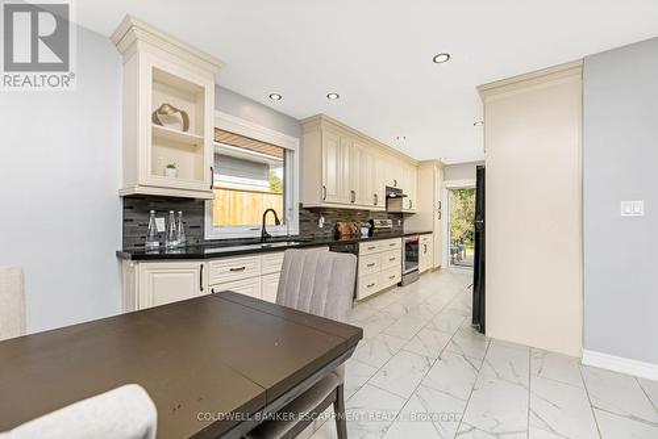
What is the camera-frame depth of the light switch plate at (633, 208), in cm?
202.1
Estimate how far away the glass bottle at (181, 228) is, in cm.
240.8
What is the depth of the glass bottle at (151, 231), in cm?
221.9
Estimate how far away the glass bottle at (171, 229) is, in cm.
234.0
